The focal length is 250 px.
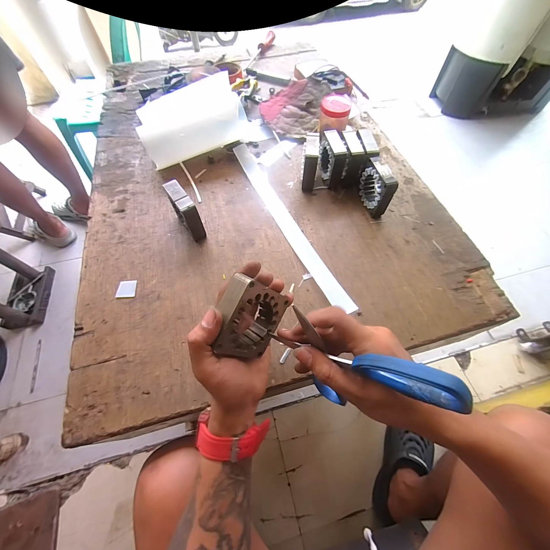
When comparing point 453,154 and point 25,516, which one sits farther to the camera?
point 453,154

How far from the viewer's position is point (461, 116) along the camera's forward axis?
1790mm

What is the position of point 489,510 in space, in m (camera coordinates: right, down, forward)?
(0.255, 0.279, 0.299)

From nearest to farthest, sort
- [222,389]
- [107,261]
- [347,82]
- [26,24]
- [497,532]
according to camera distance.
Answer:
[222,389], [497,532], [107,261], [347,82], [26,24]

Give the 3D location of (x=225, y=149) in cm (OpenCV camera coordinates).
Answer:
(-10.6, -27.0, 54.0)

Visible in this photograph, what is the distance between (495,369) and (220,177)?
3.212ft

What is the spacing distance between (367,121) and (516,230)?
1281 mm

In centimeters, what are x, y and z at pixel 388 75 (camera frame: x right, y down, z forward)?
(94.2, -165.3, 209.2)

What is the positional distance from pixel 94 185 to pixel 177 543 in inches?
22.32

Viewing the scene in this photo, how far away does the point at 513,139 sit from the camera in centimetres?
175.3

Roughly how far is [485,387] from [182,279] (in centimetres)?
92.1

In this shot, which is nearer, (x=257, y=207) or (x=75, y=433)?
(x=75, y=433)

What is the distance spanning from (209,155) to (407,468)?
2.733ft

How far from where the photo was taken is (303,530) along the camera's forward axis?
2.026 ft

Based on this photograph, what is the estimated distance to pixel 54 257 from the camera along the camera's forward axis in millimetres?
1224

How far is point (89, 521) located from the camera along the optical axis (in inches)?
25.42

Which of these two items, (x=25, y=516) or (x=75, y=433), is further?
(x=25, y=516)

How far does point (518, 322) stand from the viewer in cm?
111.6

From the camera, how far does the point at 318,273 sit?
15.52 inches

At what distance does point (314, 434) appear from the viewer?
72.0 centimetres

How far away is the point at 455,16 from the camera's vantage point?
5.186 feet

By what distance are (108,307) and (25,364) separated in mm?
994

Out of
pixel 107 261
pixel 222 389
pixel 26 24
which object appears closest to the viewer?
pixel 222 389
